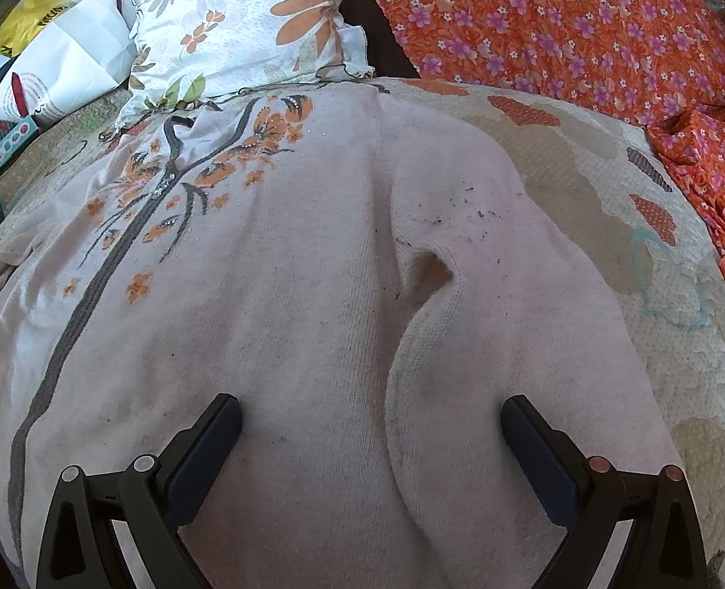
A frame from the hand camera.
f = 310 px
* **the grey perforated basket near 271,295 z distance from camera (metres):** Can't see any grey perforated basket.
